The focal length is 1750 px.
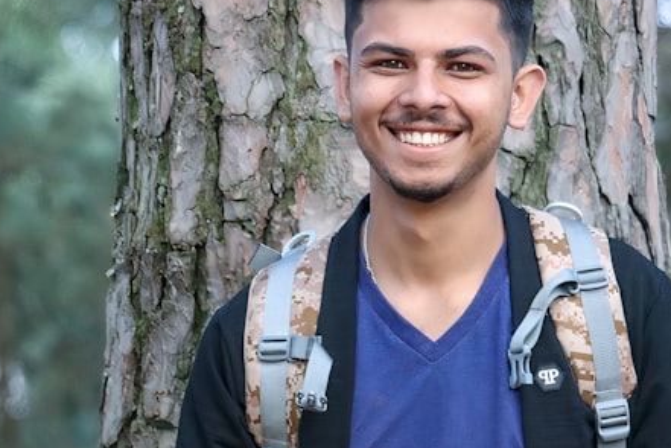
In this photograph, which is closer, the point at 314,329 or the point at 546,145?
the point at 314,329

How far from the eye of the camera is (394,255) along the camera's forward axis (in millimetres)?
2362

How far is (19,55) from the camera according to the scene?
14.1m

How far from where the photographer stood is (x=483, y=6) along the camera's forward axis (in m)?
2.29

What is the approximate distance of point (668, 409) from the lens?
2212 millimetres

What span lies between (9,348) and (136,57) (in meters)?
7.84

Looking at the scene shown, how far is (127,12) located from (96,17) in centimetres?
1061

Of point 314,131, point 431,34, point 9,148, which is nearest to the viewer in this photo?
point 431,34

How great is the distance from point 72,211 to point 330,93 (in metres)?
9.20

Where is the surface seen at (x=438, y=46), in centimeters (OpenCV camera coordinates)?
(13, -23, 227)

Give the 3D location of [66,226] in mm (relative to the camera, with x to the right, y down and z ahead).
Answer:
(-1778, 12, 11831)

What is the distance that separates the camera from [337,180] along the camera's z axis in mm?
2856

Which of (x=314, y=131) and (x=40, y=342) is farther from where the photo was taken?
(x=40, y=342)

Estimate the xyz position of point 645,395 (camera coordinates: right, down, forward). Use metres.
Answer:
(0.40, 0.22, 2.22)

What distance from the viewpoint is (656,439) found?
7.29 feet

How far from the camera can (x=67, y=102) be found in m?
12.3

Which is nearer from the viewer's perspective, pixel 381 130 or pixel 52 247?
pixel 381 130

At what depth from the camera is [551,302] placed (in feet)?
7.40

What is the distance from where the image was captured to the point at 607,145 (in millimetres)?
2968

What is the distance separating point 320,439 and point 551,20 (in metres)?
0.97

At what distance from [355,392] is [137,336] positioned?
0.81 metres

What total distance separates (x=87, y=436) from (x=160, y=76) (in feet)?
40.2

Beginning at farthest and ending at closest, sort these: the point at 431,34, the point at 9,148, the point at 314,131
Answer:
the point at 9,148 > the point at 314,131 > the point at 431,34
